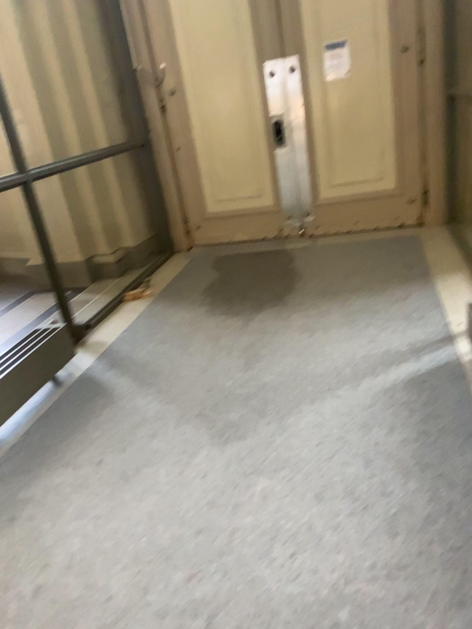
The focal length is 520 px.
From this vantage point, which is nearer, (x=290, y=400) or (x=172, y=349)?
(x=290, y=400)

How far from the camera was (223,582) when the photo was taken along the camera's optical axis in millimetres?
1622

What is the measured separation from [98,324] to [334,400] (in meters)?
2.08

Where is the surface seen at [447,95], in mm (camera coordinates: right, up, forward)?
(1766, 1820, 4367)

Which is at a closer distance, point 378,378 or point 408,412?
point 408,412

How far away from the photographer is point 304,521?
1.80 metres

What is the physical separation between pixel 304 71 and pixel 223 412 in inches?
136

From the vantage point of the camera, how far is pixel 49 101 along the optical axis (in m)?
4.61

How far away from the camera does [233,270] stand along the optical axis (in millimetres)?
4578

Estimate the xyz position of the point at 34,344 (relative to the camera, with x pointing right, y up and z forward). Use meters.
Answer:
(-1.11, -0.17, 2.86)

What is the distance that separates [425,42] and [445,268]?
6.54 feet

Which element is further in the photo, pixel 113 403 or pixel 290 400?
pixel 113 403

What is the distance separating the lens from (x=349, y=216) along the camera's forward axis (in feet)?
16.3

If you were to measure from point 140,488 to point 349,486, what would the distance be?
822 mm

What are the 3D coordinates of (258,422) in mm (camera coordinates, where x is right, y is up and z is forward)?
(98, -507, 2398)

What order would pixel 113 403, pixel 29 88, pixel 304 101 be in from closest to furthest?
pixel 113 403 → pixel 29 88 → pixel 304 101

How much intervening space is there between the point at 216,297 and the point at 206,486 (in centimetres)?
212

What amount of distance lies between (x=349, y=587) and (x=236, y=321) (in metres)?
2.13

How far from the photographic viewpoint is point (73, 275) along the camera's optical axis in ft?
16.3

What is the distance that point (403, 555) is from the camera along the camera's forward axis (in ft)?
5.30

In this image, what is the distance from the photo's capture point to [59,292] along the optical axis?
3506mm

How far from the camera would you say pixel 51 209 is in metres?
4.64

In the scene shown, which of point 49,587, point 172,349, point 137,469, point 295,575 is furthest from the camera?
point 172,349
